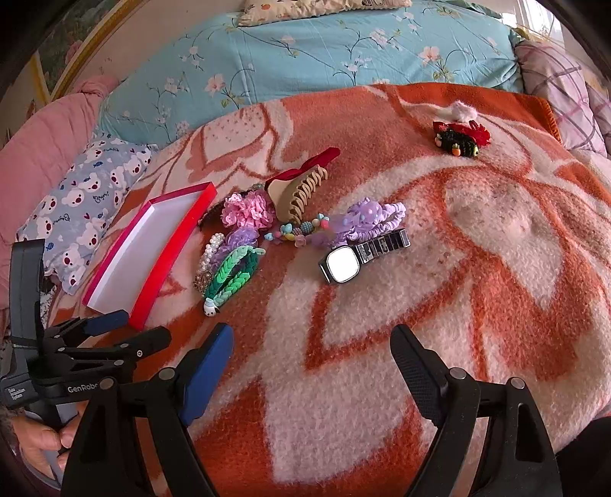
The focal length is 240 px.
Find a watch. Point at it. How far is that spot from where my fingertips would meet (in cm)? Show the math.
Where the fingertips would meet: at (312, 327), depth ≈ 12.9 cm
Watch: at (342, 263), depth ≈ 19.7 cm
Forward = object depth - fingertip depth = 19.7 - 12.9 = 6.8 cm
Right of the fingertips ≈ 2.6 cm
Down from the fingertips ≈ -3.6 cm
Straight-line distance = sqrt(forward^2 + right^2 + down^2) = sqrt(6.8^2 + 2.6^2 + (-3.6)^2) = 8.1 cm
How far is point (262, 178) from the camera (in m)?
0.418
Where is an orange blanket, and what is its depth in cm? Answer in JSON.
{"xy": [501, 282], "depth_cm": 14.0}
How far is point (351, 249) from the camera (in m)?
0.200
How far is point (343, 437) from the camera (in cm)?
11.6
